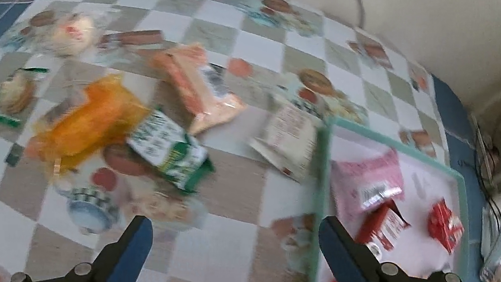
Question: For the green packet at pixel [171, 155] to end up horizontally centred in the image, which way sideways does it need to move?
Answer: Right

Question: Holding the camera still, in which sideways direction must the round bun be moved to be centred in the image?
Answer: Right

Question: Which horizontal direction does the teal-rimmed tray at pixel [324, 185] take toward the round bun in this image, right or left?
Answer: Left

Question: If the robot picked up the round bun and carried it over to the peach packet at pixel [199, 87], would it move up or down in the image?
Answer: Down

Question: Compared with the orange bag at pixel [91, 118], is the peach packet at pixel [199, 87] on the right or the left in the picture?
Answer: Right

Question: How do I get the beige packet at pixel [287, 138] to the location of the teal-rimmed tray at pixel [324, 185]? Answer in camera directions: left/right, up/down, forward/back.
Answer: 32 mm to the right; 45 mm down; 18 mm back

